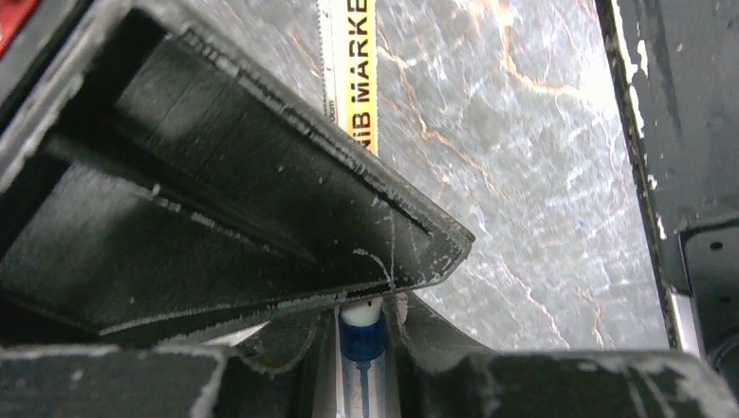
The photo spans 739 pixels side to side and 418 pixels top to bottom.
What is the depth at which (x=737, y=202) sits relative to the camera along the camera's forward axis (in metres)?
0.234

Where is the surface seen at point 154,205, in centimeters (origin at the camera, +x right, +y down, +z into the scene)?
(-3.3, -0.1, 6.3)

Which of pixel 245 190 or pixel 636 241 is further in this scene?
pixel 636 241

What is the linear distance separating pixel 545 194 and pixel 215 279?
244 millimetres

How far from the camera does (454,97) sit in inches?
10.34

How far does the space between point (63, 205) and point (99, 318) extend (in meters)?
0.022

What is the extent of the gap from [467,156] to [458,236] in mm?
197

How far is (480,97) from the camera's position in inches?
10.13

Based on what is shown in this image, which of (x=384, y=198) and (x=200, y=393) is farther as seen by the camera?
(x=384, y=198)

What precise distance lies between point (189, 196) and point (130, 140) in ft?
0.039

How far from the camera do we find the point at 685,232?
25.1 cm

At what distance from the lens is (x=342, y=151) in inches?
2.77

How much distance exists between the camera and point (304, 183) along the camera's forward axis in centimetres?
7.3

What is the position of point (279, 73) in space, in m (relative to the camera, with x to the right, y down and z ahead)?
(-0.065, -0.098, 0.296)

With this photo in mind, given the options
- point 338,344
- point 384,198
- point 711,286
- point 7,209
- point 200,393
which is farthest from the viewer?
point 711,286

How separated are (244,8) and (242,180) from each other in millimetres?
260

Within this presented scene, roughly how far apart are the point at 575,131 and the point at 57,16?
25.8cm

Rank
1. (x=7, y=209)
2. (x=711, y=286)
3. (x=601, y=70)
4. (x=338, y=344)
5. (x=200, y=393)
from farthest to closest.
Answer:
(x=711, y=286), (x=601, y=70), (x=338, y=344), (x=7, y=209), (x=200, y=393)

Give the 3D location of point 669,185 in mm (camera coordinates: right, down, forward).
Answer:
(178, -14, 243)

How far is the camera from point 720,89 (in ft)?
0.706

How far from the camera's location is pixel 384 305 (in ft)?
0.331

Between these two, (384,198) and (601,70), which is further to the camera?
(601,70)

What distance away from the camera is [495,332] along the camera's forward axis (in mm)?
332
